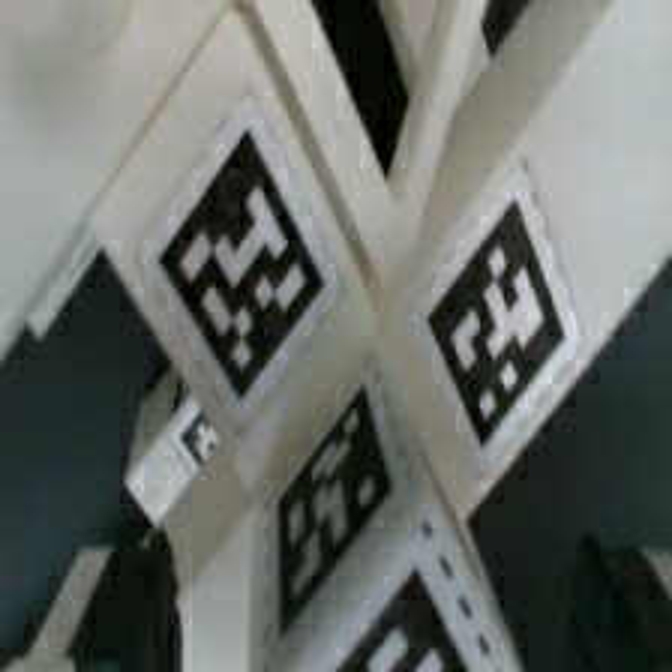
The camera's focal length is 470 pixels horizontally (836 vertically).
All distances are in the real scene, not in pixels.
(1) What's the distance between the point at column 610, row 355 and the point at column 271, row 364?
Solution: The distance separating the point at column 610, row 355 and the point at column 271, row 364 is roughly 17 cm.
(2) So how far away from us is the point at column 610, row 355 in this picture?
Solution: The point at column 610, row 355 is at a depth of 20 cm.
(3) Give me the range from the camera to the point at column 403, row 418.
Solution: The z-distance from the camera to the point at column 403, row 418 is 7 cm.
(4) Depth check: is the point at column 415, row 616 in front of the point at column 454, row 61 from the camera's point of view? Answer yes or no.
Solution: yes
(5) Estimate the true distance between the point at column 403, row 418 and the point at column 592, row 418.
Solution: The segment joining the point at column 403, row 418 and the point at column 592, row 418 has a length of 17 cm.
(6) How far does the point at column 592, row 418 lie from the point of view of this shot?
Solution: As far as I can tell, the point at column 592, row 418 is 21 cm from the camera.
